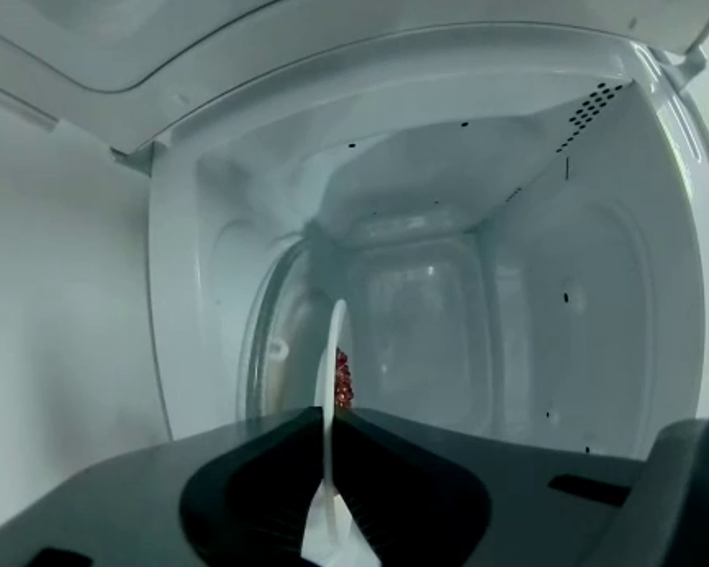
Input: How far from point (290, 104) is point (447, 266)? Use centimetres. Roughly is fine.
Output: 22 cm
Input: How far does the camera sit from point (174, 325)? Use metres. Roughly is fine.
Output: 0.08 m
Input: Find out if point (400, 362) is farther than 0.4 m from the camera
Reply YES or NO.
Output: NO
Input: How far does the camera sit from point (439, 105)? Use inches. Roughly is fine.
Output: 3 in
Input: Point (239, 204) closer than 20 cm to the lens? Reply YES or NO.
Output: YES
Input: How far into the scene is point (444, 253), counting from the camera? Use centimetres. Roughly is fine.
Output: 25 cm
